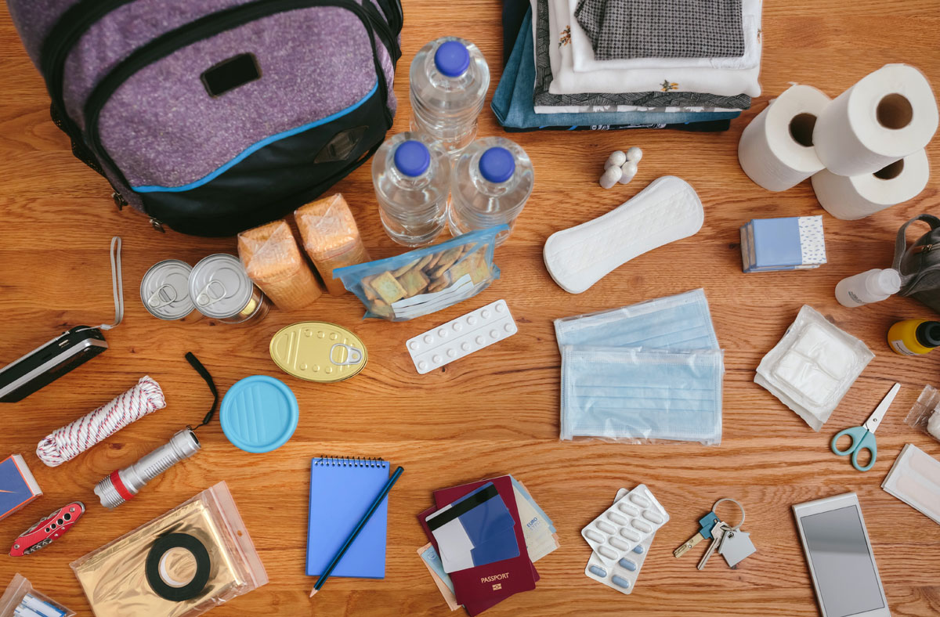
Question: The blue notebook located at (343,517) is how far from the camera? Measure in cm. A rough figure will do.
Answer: 64 centimeters.

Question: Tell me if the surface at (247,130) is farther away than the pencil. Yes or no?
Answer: No.

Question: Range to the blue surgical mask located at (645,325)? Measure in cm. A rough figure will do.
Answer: 69 centimeters.

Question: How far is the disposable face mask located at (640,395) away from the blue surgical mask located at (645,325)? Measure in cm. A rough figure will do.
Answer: 8 centimeters.

